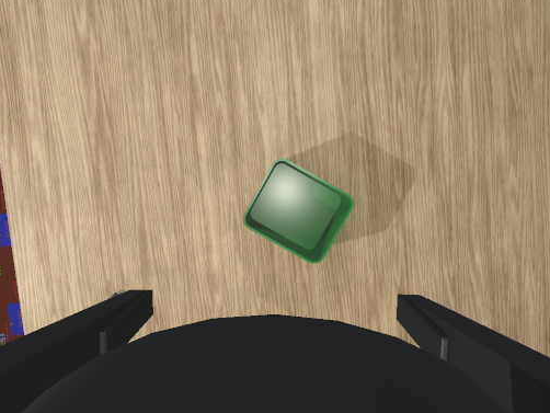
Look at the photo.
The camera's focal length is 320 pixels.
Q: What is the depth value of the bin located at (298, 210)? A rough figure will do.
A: Approx. 19 inches.
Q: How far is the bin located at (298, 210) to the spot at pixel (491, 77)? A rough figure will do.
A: Approx. 14 inches.
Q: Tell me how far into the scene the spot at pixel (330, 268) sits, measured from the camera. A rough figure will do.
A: Approx. 20 inches.
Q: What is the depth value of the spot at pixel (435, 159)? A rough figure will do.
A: Approx. 19 inches.
